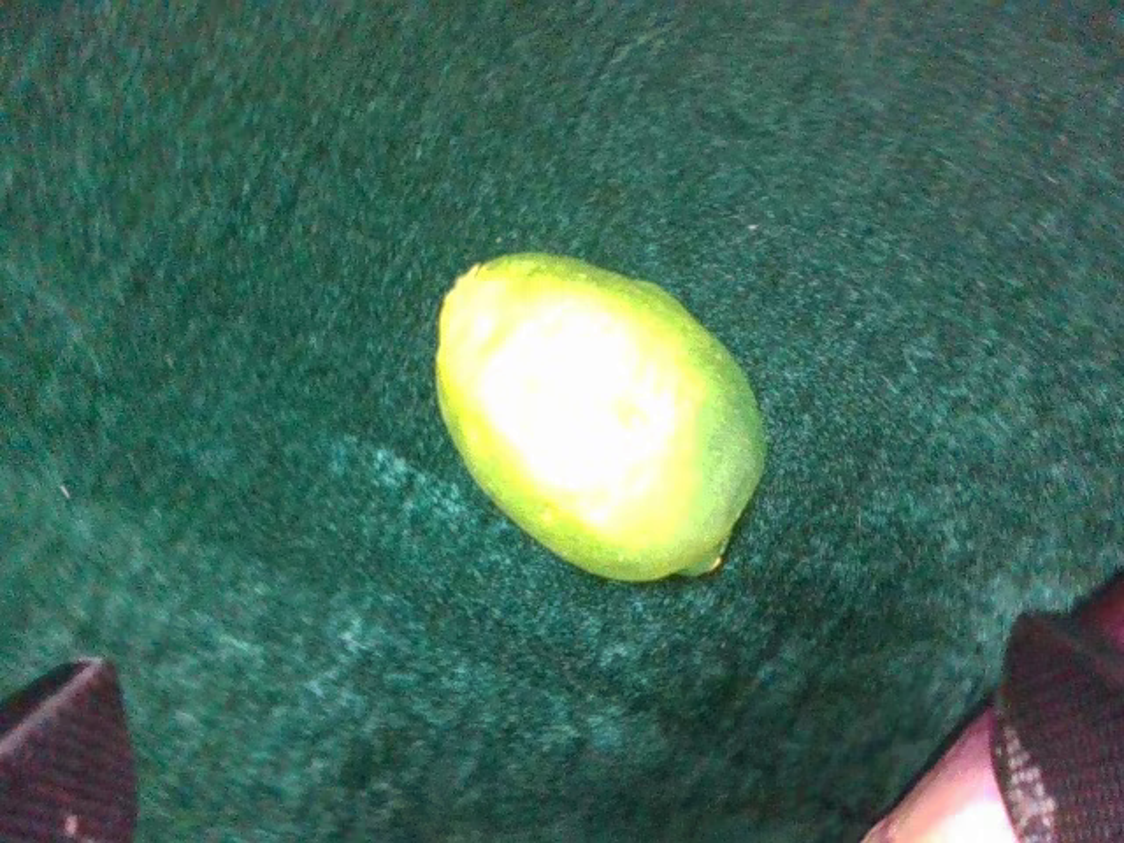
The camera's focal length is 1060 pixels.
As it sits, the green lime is 0.060 m tall.
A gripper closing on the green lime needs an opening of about 0.077 m.
